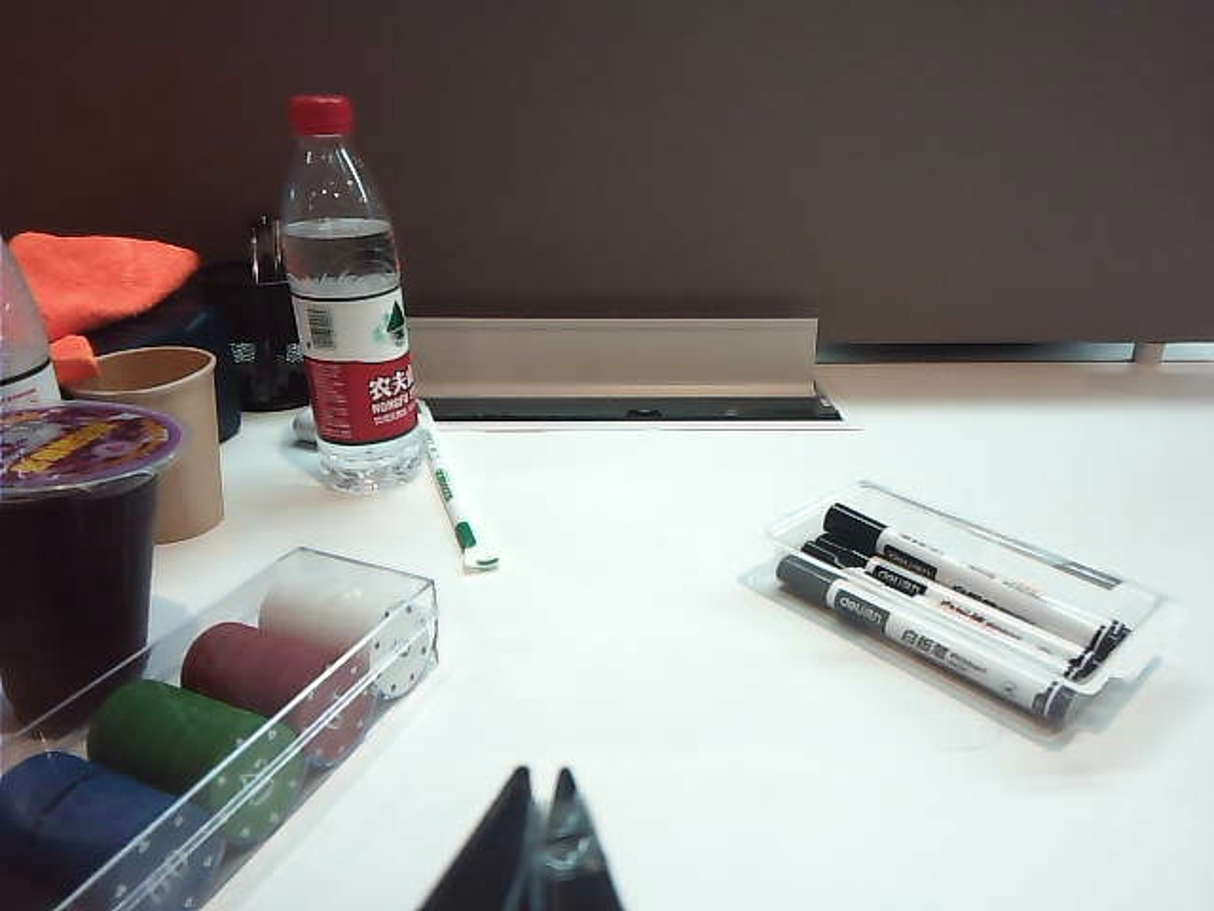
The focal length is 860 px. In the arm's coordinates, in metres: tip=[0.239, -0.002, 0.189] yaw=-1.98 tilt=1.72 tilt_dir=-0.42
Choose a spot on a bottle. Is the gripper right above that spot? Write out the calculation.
Bottle: pixel (351, 306)
Spot straight below the gripper: below the picture
Error right in the picture ≈ -0.143 m
Error up in the picture ≈ 0.405 m
Picture right, in the arm's axes = (cos(yaw), sin(yaw)) = (cos(-1.98), sin(-1.98)) = (-0.398, -0.917)
Picture up, in the arm's axes = (-sin(yaw), cos(yaw)) = (0.917, -0.398)
Move = error right × picture right + error up × picture up = -0.143 × (-0.398, -0.917) + 0.405 × (0.917, -0.398) = (0.428, -0.030) m
New position = tip + move = (0.239, -0.002) + (0.428, -0.030) = (0.667, -0.032) m
Length of the move = √(0.428² + (-0.030)²) = 0.429 m
Lined up (within 0.02 m)? 0.429 ≥ 0.02, so no
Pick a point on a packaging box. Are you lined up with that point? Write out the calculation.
Packaging box: pixel (1137, 612)
Spot straight below the gripper: below the picture
Error right in the picture ≈ 0.230 m
Error up in the picture ≈ 0.256 m
Picture right, in the arm's axes = (cos(yaw), sin(yaw)) = (cos(-1.98), sin(-1.98)) = (-0.398, -0.917)
Picture up, in the arm's axes = (-sin(yaw), cos(yaw)) = (0.917, -0.398)
Move = error right × picture right + error up × picture up = 0.230 × (-0.398, -0.917) + 0.256 × (0.917, -0.398) = (0.143, -0.313) m
New position = tip + move = (0.239, -0.002) + (0.143, -0.313) = (0.382, -0.315) m
Length of the move = √(0.143² + (-0.313)²) = 0.344 m
Lined up (within 0.02 m)? 0.344 ≥ 0.02, so no
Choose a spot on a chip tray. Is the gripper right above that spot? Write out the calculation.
Chip tray: pixel (230, 729)
Spot straight below the gripper: below the picture
Error right in the picture ≈ -0.126 m
Error up in the picture ≈ 0.165 m
Picture right, in the arm's axes = (cos(yaw), sin(yaw)) = (cos(-1.98), sin(-1.98)) = (-0.398, -0.917)
Picture up, in the arm's axes = (-sin(yaw), cos(yaw)) = (0.917, -0.398)
Move = error right × picture right + error up × picture up = -0.126 × (-0.398, -0.917) + 0.165 × (0.917, -0.398) = (0.201, 0.050) m
New position = tip + move = (0.239, -0.002) + (0.201, 0.050) = (0.440, 0.048) m
Length of the move = √(0.201² + 0.050²) = 0.207 m
Lined up (within 0.02 m)? 0.207 ≥ 0.02, so no
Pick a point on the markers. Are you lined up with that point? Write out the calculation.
Markers: pixel (949, 604)
Spot straight below the gripper: below the picture
Error right in the picture ≈ 0.155 m
Error up in the picture ≈ 0.273 m
Picture right, in the arm's axes = (cos(yaw), sin(yaw)) = (cos(-1.98), sin(-1.98)) = (-0.398, -0.917)
Picture up, in the arm's axes = (-sin(yaw), cos(yaw)) = (0.917, -0.398)
Move = error right × picture right + error up × picture up = 0.155 × (-0.398, -0.917) + 0.273 × (0.917, -0.398) = (0.189, -0.251) m
New position = tip + move = (0.239, -0.002) + (0.189, -0.251) = (0.428, -0.253) m
Length of the move = √(0.189² + (-0.251)²) = 0.314 m
Lined up (within 0.02 m)? 0.314 ≥ 0.02, so no
